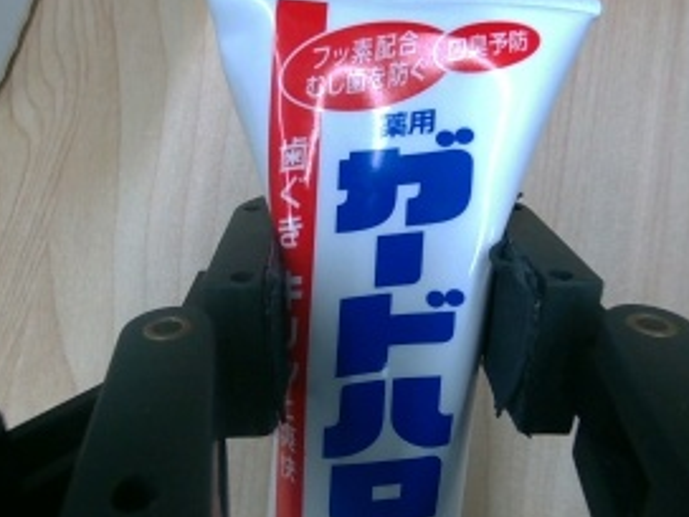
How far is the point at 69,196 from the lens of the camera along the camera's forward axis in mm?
172

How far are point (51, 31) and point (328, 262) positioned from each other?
0.506 ft

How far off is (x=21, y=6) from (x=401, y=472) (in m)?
0.18

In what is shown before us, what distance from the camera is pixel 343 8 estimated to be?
0.08 m

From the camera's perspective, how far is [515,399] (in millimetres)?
86

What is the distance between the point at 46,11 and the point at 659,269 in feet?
0.68

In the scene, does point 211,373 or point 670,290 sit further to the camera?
point 670,290

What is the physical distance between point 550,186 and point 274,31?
0.10 m

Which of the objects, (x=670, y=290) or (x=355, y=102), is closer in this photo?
(x=355, y=102)

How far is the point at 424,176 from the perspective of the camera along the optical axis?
8.3 centimetres

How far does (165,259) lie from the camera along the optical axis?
6.48 inches

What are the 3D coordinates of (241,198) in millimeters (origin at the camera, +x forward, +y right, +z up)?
(164, -31, 18)

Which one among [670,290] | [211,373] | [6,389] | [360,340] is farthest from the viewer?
[6,389]

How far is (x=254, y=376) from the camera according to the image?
0.08 m

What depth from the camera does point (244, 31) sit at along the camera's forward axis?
0.08 metres

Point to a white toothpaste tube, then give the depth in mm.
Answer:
[393, 204], 84 mm

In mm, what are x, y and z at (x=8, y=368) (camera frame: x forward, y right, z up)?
(167, -103, -34)

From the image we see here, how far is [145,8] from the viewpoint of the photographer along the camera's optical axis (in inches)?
6.99
